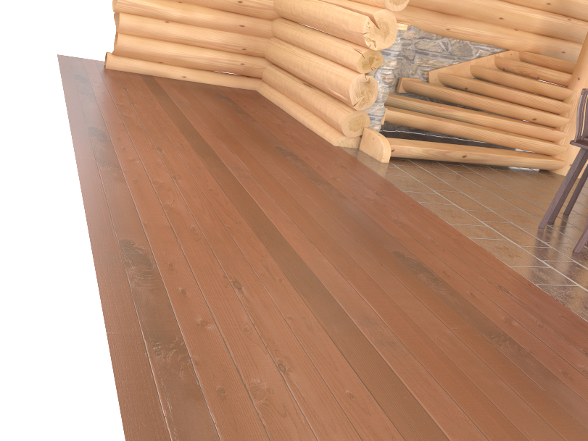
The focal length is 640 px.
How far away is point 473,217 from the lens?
19.5ft

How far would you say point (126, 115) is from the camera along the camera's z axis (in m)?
6.91

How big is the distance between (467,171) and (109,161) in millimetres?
4370

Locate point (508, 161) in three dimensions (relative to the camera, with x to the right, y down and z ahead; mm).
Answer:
(2748, -753, 8232)

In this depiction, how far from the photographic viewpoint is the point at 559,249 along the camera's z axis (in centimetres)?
557

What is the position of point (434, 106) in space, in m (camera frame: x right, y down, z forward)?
(1.85, -1.50, 8.45)

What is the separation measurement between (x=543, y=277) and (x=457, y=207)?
1475 millimetres

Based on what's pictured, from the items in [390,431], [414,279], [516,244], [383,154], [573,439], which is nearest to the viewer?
[390,431]

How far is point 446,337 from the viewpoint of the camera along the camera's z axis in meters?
3.61

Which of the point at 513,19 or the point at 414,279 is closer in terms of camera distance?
the point at 414,279

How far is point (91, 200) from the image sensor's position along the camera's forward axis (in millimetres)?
4435

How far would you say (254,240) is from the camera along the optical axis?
435 cm

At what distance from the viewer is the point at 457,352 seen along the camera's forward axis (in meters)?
3.48

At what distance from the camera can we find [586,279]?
16.3 feet

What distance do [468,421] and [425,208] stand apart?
3.20m

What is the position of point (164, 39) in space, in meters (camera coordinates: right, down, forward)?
(-1.91, -2.68, 9.44)

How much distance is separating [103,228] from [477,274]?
2.60 metres

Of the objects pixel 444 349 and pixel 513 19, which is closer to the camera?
pixel 444 349

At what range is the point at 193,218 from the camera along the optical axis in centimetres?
451

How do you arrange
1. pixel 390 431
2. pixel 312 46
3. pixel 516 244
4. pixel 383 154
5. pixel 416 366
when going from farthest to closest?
pixel 312 46, pixel 383 154, pixel 516 244, pixel 416 366, pixel 390 431

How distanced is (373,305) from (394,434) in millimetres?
1161

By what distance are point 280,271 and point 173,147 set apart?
8.51ft

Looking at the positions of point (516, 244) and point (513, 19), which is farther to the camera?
point (513, 19)
